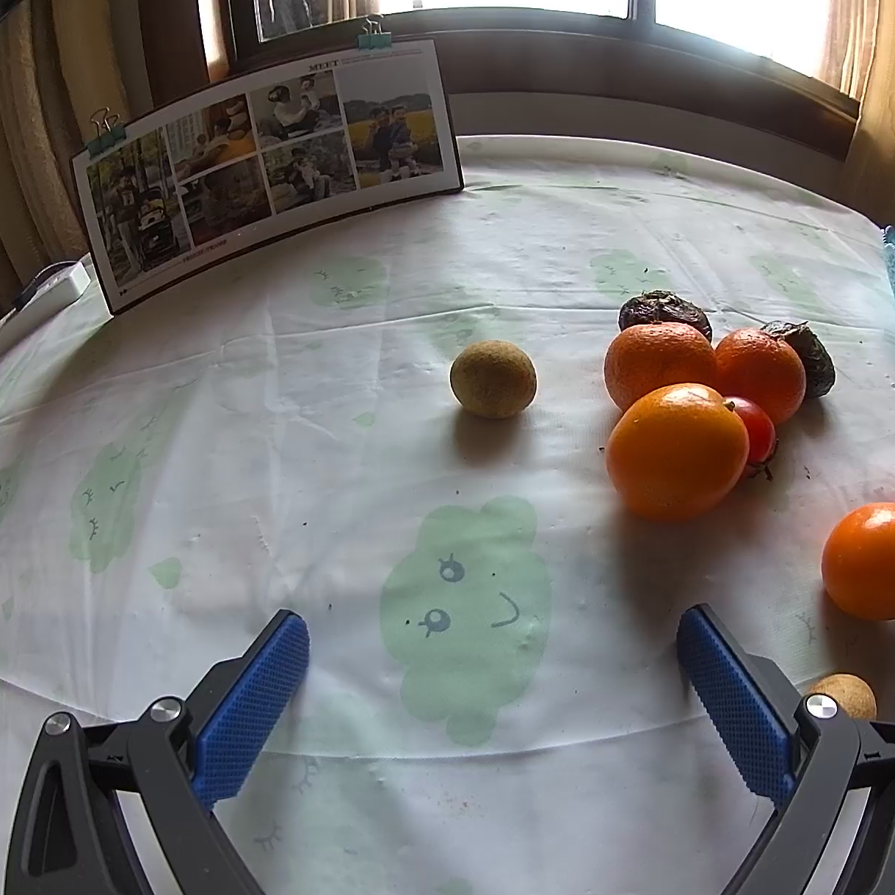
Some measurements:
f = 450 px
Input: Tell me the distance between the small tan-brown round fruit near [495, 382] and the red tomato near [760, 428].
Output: 8.8cm
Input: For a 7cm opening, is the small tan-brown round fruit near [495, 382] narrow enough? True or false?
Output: true
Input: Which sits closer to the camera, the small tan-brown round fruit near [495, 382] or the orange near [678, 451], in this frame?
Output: the orange
